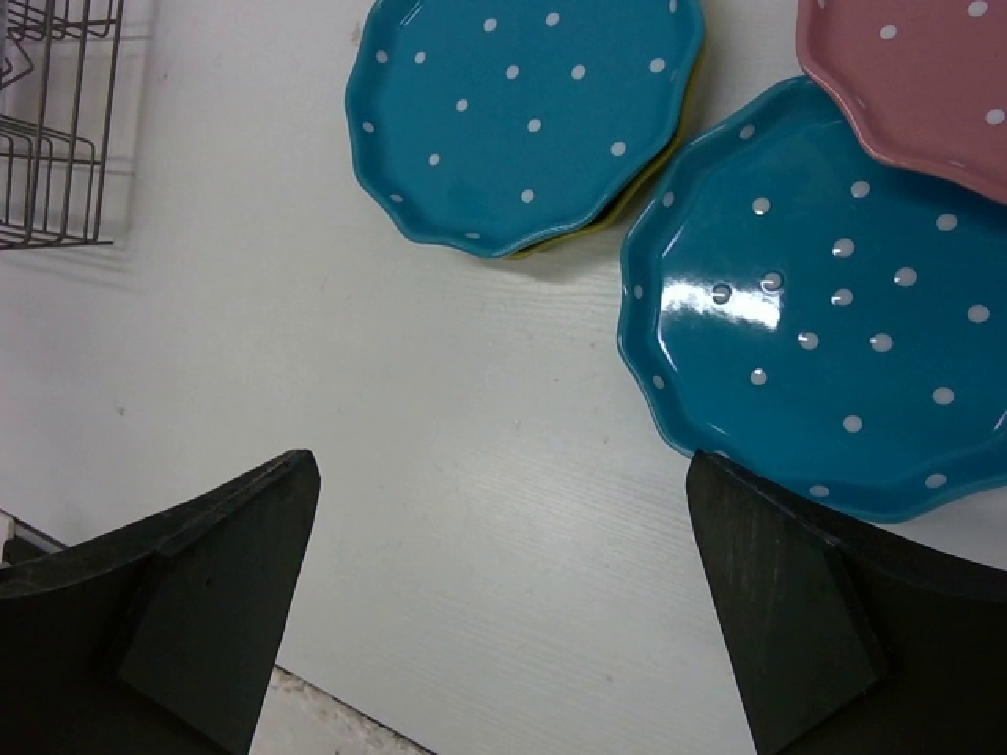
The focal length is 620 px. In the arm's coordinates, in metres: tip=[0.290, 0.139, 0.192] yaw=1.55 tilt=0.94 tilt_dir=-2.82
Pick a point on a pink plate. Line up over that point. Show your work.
Pink plate: at (914, 71)
Where the gripper would land: (650, 418)
Gap right in the image: about 0.108 m
Gap up in the image: about 0.138 m
Image right, in the arm's axes = (cos(yaw), sin(yaw)) = (cos(1.55), sin(1.55)) = (0.021, 1.000)
Image up, in the arm's axes = (-sin(yaw), cos(yaw)) = (-1.000, 0.021)
Move = gap right * image right + gap up * image up = 0.108 * (0.021, 1.000) + 0.138 * (-1.000, 0.021) = (-0.136, 0.111) m
Target = tip + move = (0.290, 0.139) + (-0.136, 0.111) = (0.154, 0.250) m
Distance to move = sqrt((-0.136)^2 + 0.111^2) = 0.176 m
Already lined up (within 0.02 m)? 0.176 >= 0.02, so no
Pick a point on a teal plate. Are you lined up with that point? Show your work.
Teal plate: at (505, 118)
Where the gripper would land: (650, 418)
Gap right in the image: about -0.072 m
Gap up in the image: about 0.157 m
Image right, in the arm's axes = (cos(yaw), sin(yaw)) = (cos(1.55), sin(1.55)) = (0.021, 1.000)
Image up, in the arm's axes = (-sin(yaw), cos(yaw)) = (-1.000, 0.021)
Move = gap right * image right + gap up * image up = -0.072 * (0.021, 1.000) + 0.157 * (-1.000, 0.021) = (-0.159, -0.069) m
Target = tip + move = (0.290, 0.139) + (-0.159, -0.069) = (0.131, 0.070) m
Distance to move = sqrt((-0.159)^2 + (-0.069)^2) = 0.173 m
Lined up (within 0.02 m)? 0.173 >= 0.02, so no
